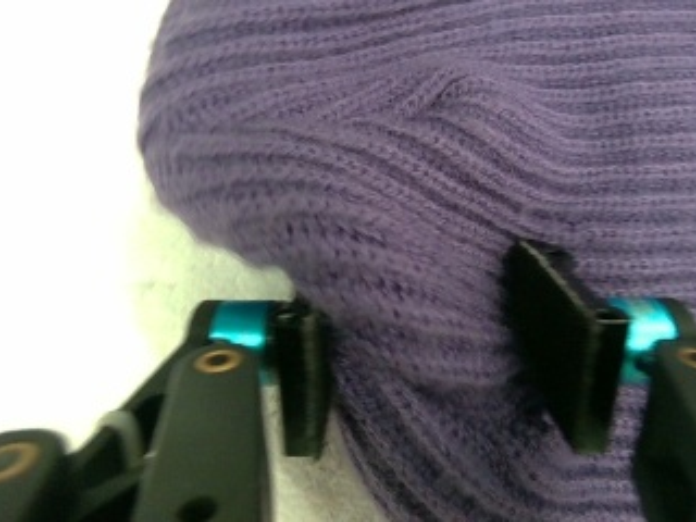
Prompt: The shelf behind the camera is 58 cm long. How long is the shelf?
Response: 58 cm

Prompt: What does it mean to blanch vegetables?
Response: Boil briefly, then cool in ice water.

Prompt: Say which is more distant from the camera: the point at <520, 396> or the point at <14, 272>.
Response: point at <14, 272>

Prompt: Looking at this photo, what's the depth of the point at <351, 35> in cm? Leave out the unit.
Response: 8.9

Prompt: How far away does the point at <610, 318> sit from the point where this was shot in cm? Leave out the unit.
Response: 6.7

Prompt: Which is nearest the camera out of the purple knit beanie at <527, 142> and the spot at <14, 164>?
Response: purple knit beanie

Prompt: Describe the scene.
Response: Two black gripper fingers with teal bands are on either side of a bunched part of a purple ribbed knit item. The item lies on a pale surface, which is very brightly lit on the left.

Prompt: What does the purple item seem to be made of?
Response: It seems to be made of ribbed knit fabric, like yarn.

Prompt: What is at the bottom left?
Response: It is a black gripper finger with a shiny teal band.

